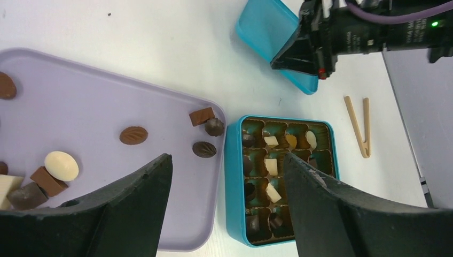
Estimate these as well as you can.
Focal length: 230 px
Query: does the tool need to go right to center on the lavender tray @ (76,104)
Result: Nope.
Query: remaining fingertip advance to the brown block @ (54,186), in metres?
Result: Something like 0.037m.
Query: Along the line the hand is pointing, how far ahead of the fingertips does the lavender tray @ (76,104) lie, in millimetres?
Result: Close to 139mm.
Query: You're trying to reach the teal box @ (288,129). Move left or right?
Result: Confirmed: right.
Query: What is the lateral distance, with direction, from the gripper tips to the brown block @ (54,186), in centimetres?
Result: Maybe 20.0cm to the left.
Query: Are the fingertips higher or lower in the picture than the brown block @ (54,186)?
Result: The fingertips are higher in the picture.
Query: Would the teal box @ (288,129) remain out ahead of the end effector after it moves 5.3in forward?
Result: Yep.
